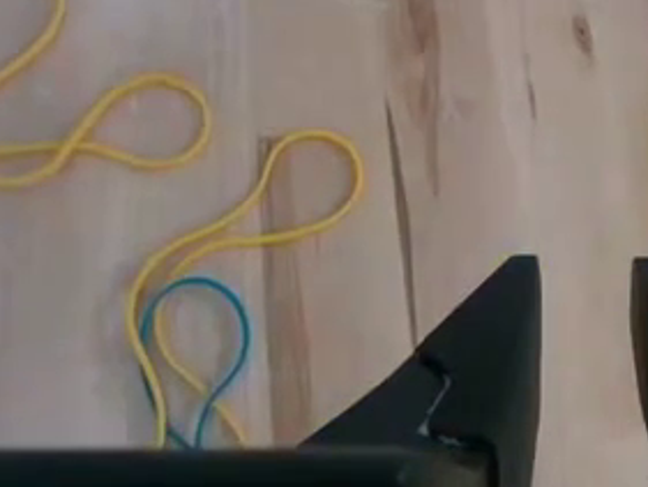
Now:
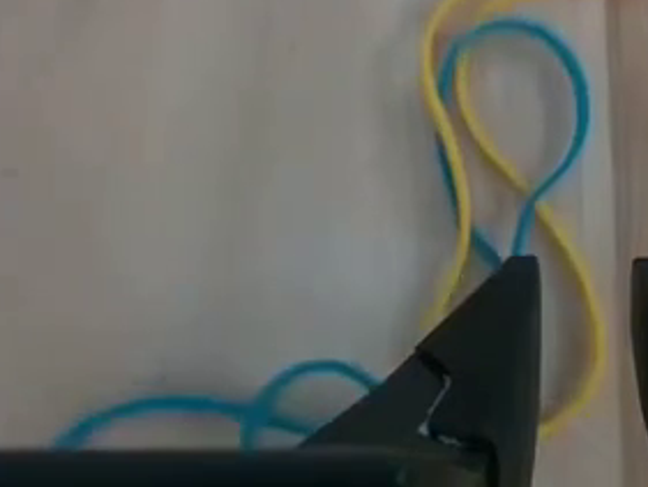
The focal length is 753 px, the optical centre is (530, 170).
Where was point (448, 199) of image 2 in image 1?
[149, 406]
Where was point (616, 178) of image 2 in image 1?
[271, 377]
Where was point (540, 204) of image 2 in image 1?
[217, 401]
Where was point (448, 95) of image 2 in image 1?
[148, 335]
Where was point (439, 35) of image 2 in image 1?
[141, 293]
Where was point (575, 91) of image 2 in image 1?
[241, 320]
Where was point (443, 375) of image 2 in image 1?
on the gripper
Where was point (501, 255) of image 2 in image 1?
[190, 442]
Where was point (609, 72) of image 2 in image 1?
[265, 304]
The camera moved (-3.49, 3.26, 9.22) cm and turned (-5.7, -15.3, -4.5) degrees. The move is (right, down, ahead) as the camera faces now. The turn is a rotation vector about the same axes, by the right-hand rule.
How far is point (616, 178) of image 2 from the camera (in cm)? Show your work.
In image 1: (271, 377)
Lens distortion: small
With the camera's turn undone = (271, 377) rotated by (5.7, 15.3, 4.5) degrees = (473, 277)
Shift in x = 473 - 616 = -143 px
Pixels from centre = 473 - 530 = -57 px
Depth = (focal length · move right - pixels from centre · move ahead) / shift = (753 · (-3.49) - (-57) · 9.22) / (-143) = (-2627.97 - (-525.54)) / (-143) = -2102.43 / (-143) = 14.7 cm
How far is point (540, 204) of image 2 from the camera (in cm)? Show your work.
In image 1: (217, 401)
Lens distortion: small
With the camera's turn undone = (217, 401) rotated by (5.7, 15.3, 4.5) degrees = (426, 292)
Shift in x = 426 - 540 = -114 px
Pixels from centre = 426 - 530 = -104 px
Depth = (focal length · move right - pixels from centre · move ahead) / shift = (753 · (-3.49) - (-104) · 9.22) / (-114) = (-2627.97 - (-958.88)) / (-114) = -1669.09 / (-114) = 14.6 cm
